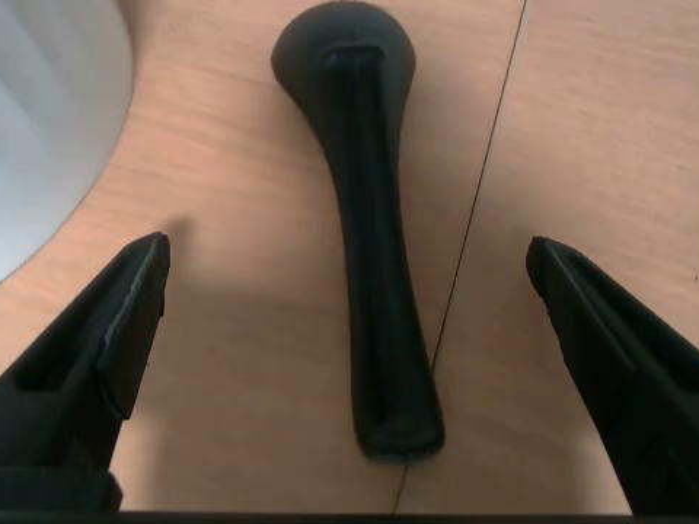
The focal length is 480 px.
which nearer the point at (664,128) or the black utensil handle @ (380,335):
black utensil handle @ (380,335)
nearer of the point at (121,136) and the point at (280,367):
point at (280,367)
larger camera distance the point at (373,498) or the point at (488,217):
point at (488,217)
3D dist the point at (488,217) to the black utensil handle @ (380,335) (cm):
6.3
